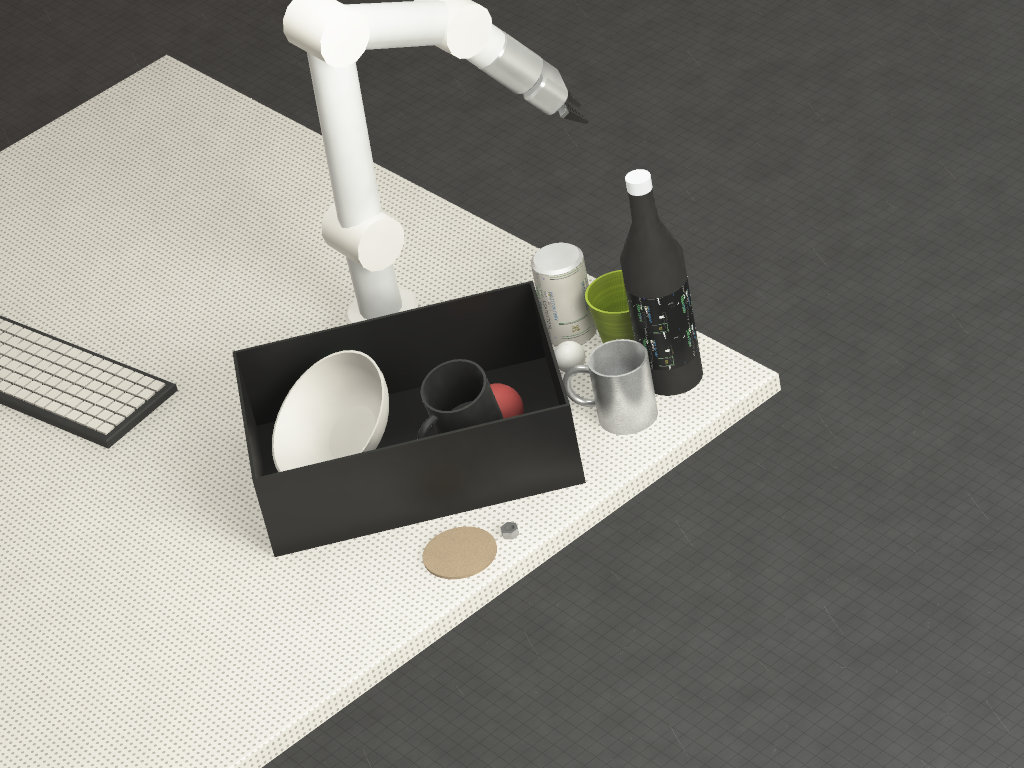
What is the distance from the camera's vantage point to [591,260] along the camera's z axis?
17.648 feet

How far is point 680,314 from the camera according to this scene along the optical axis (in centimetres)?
369.1

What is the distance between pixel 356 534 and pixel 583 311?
1.412 feet

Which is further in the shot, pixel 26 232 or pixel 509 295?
pixel 26 232

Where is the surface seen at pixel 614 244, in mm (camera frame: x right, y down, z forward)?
(180, -245, 5405)

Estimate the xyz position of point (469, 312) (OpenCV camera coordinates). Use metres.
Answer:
(-0.053, -0.088, 3.795)

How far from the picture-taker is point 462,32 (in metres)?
3.860

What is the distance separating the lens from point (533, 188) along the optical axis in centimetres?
558.5

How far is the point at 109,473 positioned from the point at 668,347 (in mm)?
716

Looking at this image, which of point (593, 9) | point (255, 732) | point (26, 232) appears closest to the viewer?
point (255, 732)

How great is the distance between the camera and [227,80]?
6.062 m

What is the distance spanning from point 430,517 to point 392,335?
0.270 metres

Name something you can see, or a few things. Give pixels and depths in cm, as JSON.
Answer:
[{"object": "keyboard", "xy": [74, 385], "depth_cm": 395.3}, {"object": "mug", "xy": [618, 386], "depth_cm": 366.6}]

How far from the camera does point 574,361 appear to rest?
380.1 cm

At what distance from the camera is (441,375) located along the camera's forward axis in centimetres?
366.2

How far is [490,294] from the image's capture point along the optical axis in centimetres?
378.4

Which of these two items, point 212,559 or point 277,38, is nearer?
point 212,559

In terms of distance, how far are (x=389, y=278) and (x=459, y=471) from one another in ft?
1.245
